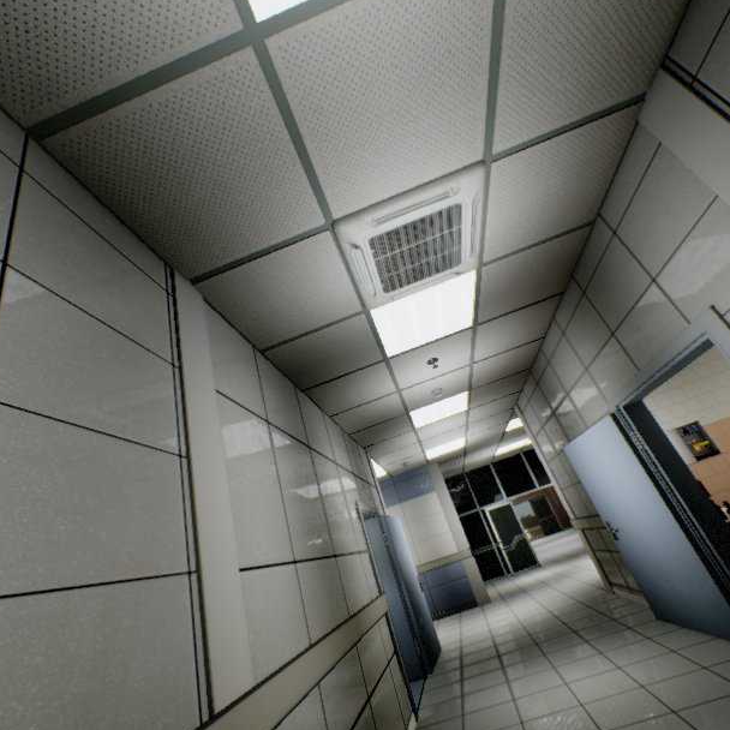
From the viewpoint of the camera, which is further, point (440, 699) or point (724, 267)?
point (440, 699)

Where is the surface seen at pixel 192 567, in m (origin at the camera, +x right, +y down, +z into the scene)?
(-0.70, 0.82, 1.54)

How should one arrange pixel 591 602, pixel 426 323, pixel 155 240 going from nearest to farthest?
pixel 155 240 < pixel 426 323 < pixel 591 602

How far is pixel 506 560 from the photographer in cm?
1128

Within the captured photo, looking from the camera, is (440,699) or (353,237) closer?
(353,237)

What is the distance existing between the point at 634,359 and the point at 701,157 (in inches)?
67.8

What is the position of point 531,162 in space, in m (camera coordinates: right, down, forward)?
(1.04, -1.26, 2.41)

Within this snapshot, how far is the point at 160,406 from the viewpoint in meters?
1.73

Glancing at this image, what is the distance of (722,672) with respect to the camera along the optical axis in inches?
112

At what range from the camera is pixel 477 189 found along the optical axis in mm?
2405

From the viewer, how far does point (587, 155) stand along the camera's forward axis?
2.50m

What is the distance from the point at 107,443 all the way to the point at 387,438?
5.78 metres

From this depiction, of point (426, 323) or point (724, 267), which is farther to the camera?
point (426, 323)

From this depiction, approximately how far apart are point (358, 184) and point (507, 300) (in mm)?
2227

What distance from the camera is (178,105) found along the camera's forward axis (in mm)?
1606

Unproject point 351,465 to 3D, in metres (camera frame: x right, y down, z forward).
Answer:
(-0.19, 1.42, 5.41)

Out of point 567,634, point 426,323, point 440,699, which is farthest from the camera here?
point 567,634

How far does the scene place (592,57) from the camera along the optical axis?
195cm

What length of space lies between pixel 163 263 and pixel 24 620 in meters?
1.84

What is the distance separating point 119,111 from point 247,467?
185 centimetres

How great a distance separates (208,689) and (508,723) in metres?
3.09

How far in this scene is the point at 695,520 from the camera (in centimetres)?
329

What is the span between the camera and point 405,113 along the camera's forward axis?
1915 mm
